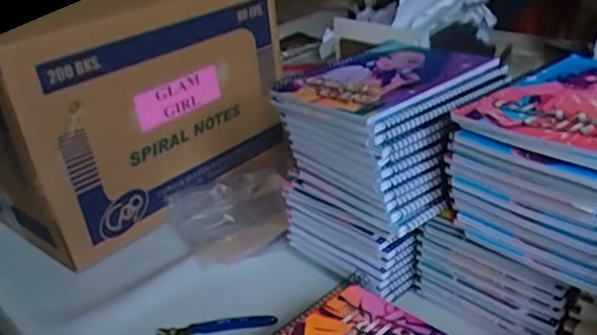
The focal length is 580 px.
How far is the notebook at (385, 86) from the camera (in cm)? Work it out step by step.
Opposite edges: (271, 93), (498, 61)
Actual span: about 23.9 cm
Span in the image = sqrt((498 - 271)^2 + (93 - 61)^2) = 229 px
Distance from the camera = focal length * actual span / span in the image = 580 * 23.9 / 229 = 60.5 cm
